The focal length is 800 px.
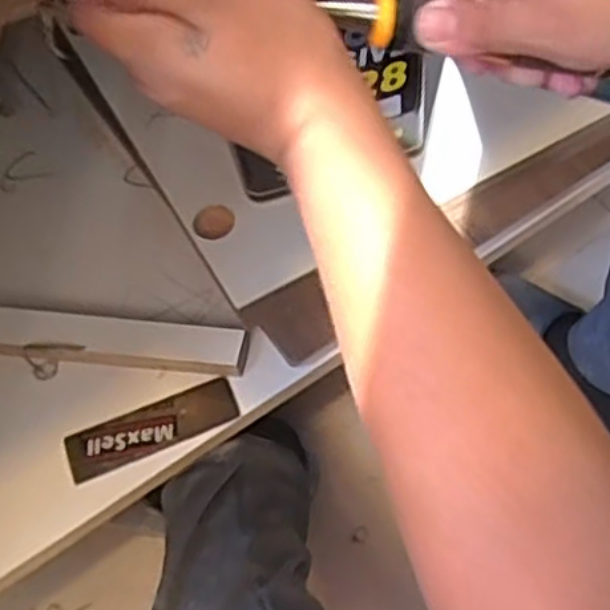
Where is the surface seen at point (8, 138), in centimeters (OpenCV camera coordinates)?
(-27.4, -15.7, 83.1)

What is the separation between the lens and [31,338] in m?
0.697

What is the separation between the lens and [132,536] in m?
0.762

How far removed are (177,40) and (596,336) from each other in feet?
1.548

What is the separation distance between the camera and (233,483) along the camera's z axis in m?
0.637

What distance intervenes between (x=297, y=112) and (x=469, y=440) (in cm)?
14.3

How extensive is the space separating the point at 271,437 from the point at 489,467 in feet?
1.519

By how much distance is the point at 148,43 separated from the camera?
1.058 feet

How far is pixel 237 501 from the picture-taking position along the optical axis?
2.018 feet

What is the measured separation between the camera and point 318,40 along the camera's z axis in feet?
1.049

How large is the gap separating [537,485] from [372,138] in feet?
0.482

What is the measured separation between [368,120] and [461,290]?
3.12 inches

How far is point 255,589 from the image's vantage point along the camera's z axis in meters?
0.528

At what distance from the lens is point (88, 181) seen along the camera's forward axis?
816mm

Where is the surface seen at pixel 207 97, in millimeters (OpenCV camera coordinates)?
(-35, -80, 323)

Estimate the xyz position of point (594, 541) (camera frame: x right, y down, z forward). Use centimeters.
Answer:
(9.3, 7.6, 24.5)

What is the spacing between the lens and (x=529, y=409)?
0.268 m
